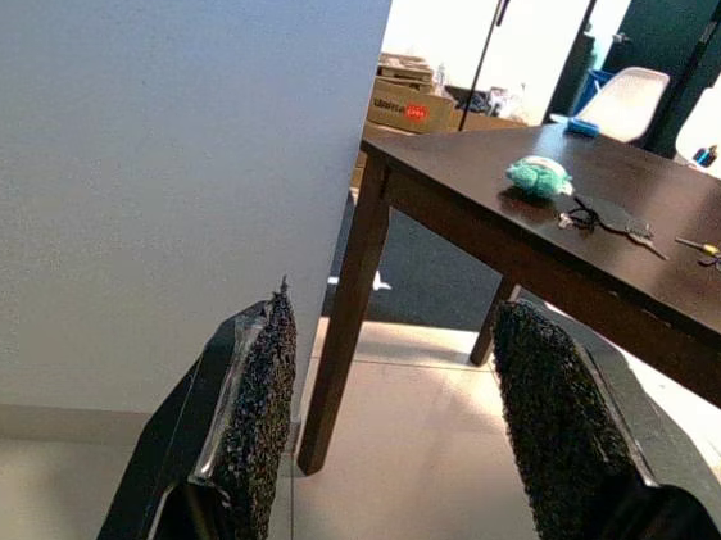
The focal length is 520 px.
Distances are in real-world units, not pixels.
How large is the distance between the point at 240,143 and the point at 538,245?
0.41m

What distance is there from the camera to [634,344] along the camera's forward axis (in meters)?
0.49

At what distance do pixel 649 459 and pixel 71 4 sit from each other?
2.357ft

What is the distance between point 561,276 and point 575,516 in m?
0.49

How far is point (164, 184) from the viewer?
716 millimetres

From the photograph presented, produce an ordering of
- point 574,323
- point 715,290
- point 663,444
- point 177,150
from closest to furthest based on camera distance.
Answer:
point 663,444
point 574,323
point 715,290
point 177,150

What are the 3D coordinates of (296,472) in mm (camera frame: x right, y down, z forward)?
(-119, 381, 982)

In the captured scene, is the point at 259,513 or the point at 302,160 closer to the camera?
the point at 259,513

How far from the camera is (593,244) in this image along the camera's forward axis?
1.799 ft

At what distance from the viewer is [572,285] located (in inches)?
20.74

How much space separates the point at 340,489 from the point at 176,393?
0.98 meters

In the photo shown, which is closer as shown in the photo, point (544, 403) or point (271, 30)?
point (544, 403)

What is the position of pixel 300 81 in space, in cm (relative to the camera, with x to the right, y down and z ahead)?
(-7.7, -24.5, 66.5)

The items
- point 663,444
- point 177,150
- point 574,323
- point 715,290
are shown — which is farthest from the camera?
point 177,150

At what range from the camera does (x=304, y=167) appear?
732mm

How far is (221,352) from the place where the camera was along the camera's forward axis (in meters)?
0.08

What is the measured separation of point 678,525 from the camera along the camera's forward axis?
0.07 m

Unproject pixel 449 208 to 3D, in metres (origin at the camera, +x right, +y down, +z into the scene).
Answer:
(0.107, -0.074, 0.624)

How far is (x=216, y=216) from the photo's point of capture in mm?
753

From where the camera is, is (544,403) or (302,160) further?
(302,160)

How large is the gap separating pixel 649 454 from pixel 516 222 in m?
0.52

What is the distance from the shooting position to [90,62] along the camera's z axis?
61.9cm

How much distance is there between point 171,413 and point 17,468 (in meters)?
1.02
